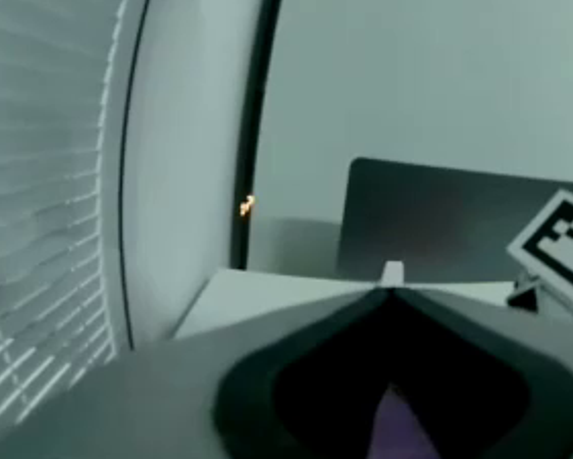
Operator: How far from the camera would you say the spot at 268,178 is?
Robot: 0.735 metres
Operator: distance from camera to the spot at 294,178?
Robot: 0.732 metres
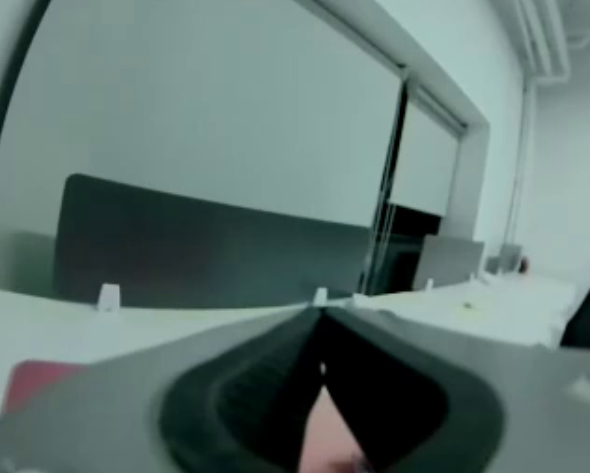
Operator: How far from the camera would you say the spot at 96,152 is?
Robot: 0.575 metres
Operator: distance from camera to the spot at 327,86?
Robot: 0.909 metres
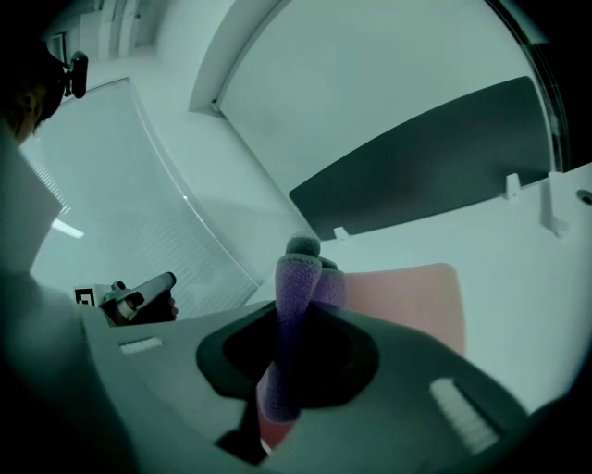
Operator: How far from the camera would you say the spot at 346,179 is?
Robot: 0.360 metres
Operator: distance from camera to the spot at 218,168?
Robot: 0.618 metres
